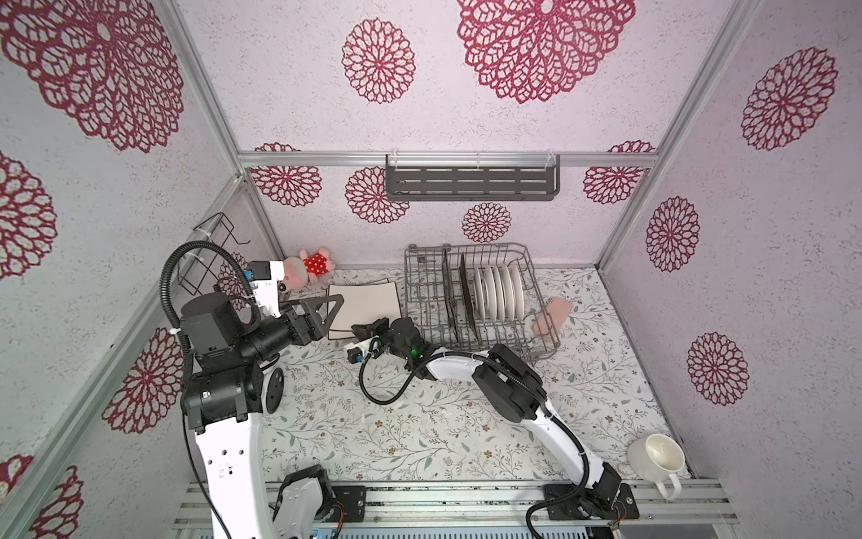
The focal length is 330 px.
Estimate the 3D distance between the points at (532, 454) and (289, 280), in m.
0.902
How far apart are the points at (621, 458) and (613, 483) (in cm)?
18.5
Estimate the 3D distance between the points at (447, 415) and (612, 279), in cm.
82.2
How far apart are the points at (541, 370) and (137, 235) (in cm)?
100.1
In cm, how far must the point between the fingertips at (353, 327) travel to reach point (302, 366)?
19.9
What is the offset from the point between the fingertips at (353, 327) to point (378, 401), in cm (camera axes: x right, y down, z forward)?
9.0, 17.3, -12.2
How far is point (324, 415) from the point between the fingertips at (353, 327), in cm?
24.4
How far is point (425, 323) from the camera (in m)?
1.078
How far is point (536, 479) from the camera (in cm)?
79.0
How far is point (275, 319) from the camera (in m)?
0.524
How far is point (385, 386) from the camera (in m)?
0.940
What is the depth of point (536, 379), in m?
0.646
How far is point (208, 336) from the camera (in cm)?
42.6
